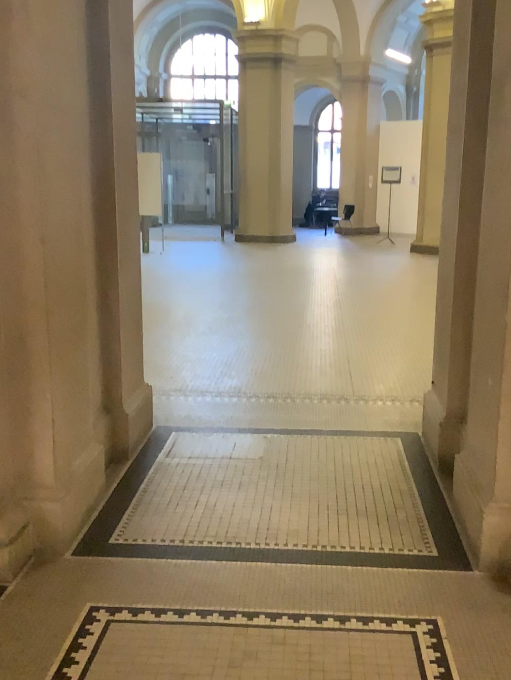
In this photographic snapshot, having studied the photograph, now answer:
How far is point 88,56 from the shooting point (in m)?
3.35

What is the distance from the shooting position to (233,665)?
8.05ft

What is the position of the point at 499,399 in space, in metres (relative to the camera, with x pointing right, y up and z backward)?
(0.94, -0.23, -2.99)

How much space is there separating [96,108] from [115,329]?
3.54 feet

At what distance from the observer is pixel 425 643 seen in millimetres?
2564

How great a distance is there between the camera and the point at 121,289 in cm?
418

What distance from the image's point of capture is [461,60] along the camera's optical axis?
3.79 metres

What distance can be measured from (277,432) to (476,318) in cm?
139

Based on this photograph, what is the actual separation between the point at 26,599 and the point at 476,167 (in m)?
2.75

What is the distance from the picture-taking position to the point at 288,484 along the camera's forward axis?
3.89m

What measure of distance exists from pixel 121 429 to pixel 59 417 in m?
0.80

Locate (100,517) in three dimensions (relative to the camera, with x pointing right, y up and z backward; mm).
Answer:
(-687, -788, -3508)

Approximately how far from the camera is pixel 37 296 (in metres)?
3.14

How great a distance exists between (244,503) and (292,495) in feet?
0.80

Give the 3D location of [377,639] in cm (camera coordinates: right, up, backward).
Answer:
(40, -99, -258)

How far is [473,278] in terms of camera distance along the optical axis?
391 centimetres

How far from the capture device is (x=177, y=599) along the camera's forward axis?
2.84 meters

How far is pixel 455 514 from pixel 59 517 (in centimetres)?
173
